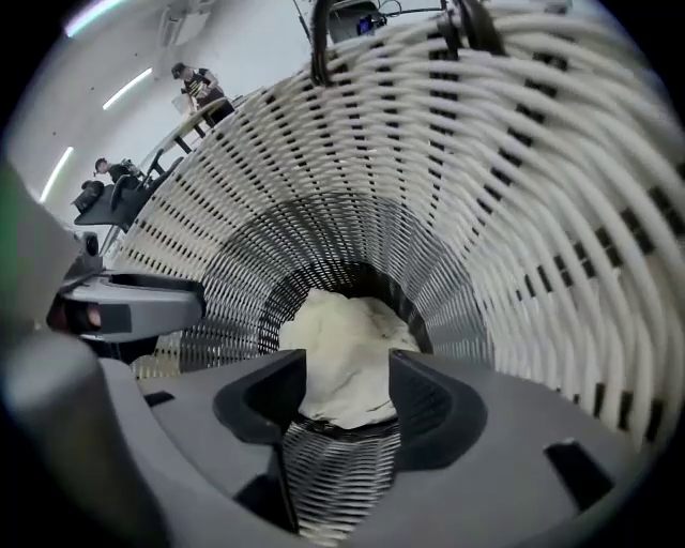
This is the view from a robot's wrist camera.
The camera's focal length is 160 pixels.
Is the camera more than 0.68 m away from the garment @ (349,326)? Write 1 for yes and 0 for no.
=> 0
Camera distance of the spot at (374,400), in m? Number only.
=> 0.238
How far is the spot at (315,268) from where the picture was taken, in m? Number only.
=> 0.332
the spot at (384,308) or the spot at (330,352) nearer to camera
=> spot at (330,352)
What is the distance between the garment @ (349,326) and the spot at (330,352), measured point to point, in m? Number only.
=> 0.070
